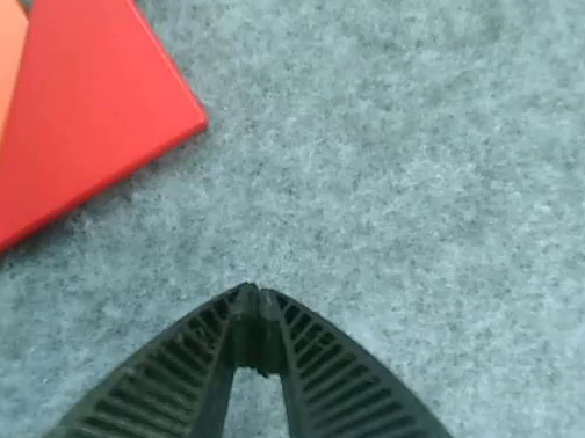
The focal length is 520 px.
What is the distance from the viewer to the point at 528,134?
14.2 centimetres

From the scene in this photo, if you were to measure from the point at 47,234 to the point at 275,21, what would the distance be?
0.277ft

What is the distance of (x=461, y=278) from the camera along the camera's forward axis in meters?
0.138

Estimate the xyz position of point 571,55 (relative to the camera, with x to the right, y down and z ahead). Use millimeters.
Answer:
(78, -46, 145)

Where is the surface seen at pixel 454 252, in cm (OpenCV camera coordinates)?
(4.3, 0.9, 13.9)

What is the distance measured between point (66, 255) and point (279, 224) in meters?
0.056

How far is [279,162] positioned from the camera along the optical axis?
141 millimetres

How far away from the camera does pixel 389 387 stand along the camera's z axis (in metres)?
0.093

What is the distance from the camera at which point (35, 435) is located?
130mm

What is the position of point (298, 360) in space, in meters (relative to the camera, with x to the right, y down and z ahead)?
(0.001, 0.027, 0.100)

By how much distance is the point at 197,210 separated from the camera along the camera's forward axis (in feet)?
0.455

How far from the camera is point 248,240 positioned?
138 millimetres

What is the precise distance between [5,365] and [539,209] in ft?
0.470

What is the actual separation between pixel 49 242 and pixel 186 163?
0.041 metres

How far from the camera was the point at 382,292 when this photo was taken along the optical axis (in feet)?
0.451

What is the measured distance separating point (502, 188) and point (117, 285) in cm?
10.4

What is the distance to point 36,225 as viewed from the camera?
5.09 inches

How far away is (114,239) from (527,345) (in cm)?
11.0
